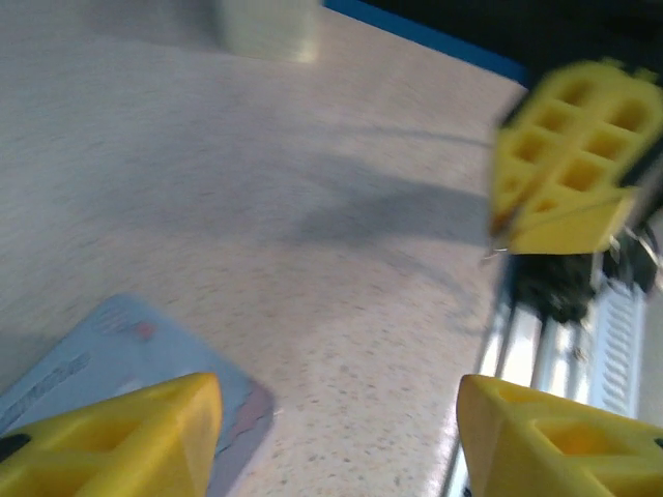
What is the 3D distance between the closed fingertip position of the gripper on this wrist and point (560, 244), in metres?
0.098

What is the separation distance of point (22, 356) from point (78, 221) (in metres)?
0.122

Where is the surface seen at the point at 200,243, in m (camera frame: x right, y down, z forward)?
(-0.117, -0.004, 0.361)

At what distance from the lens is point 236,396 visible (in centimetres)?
22.5

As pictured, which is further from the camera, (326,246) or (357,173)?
(357,173)

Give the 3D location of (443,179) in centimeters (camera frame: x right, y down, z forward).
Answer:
(12.3, -7.5, 44.3)

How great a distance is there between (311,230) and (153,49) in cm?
32.7

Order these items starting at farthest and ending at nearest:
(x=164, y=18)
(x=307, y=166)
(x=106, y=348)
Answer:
(x=164, y=18) → (x=307, y=166) → (x=106, y=348)

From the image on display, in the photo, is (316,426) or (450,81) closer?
(316,426)

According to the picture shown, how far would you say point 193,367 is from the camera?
0.756 feet

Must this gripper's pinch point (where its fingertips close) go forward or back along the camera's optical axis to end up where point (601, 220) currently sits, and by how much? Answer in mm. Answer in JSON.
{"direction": "forward", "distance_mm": 35}

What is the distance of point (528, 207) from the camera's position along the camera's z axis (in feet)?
0.438

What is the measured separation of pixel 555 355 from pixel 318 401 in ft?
0.686

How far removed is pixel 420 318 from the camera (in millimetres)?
350

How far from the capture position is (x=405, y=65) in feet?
1.802

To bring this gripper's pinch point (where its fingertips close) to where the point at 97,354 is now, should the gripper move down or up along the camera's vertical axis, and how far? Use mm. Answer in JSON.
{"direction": "down", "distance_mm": 27}

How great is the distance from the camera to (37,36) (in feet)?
1.580

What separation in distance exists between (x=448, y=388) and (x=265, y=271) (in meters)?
0.179

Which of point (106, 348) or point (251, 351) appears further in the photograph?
point (251, 351)

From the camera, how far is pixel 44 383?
21.6cm

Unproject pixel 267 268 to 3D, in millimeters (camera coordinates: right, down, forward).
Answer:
(-56, 18, 356)

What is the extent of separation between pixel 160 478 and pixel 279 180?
1.194 ft

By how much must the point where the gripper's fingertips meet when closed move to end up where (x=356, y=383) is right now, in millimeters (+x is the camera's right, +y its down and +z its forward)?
(18, 71, 220)

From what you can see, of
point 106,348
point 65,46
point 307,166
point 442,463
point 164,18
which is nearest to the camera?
point 106,348

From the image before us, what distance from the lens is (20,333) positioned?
0.983ft

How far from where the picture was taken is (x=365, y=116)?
482mm

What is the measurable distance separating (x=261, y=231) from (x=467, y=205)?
8.56 inches
